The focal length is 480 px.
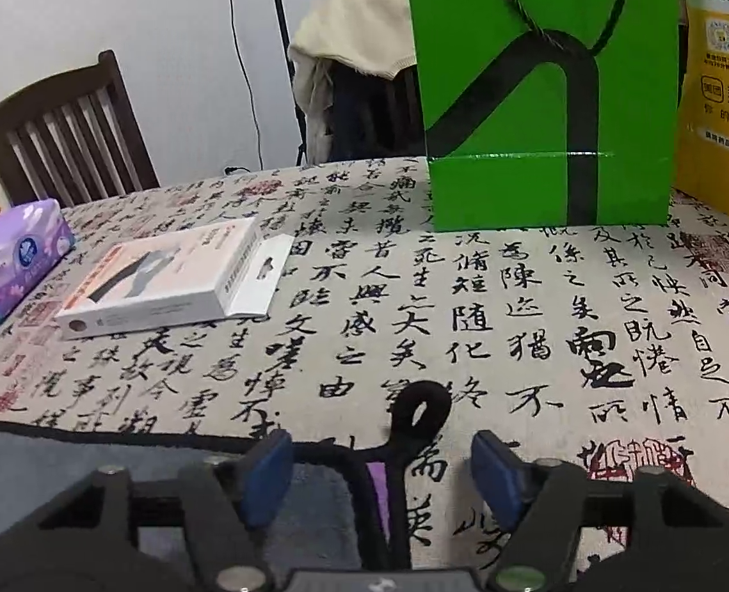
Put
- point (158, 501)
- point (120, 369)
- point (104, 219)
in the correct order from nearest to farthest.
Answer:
point (158, 501) < point (120, 369) < point (104, 219)

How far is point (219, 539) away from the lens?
0.205ft

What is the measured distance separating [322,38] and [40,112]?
0.645m

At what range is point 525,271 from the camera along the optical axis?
0.857 ft

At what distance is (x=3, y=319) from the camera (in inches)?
13.15

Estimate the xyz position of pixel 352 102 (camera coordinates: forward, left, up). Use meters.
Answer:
(1.087, 0.031, 0.470)

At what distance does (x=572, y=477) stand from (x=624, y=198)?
10.25 inches

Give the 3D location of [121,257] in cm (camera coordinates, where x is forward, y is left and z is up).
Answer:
(32.3, 18.2, 3.1)

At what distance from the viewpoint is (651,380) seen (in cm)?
17.6

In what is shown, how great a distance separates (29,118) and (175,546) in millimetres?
951

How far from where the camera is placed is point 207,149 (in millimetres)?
1321

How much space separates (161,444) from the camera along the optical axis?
180 mm

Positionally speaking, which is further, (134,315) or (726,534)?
(134,315)

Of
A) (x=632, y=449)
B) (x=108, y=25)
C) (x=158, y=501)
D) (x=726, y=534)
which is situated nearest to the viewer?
(x=726, y=534)

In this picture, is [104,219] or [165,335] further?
[104,219]

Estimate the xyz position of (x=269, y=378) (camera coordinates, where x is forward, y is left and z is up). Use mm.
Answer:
(220, 45, -39)

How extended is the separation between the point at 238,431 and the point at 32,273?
0.319 metres

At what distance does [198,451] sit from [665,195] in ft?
1.038

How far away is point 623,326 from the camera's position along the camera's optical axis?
208mm

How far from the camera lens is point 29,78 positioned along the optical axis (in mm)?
726

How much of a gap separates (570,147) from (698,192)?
0.136 meters

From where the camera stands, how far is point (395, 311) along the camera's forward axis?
9.81 inches

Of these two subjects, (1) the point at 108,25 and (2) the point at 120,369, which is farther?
(1) the point at 108,25
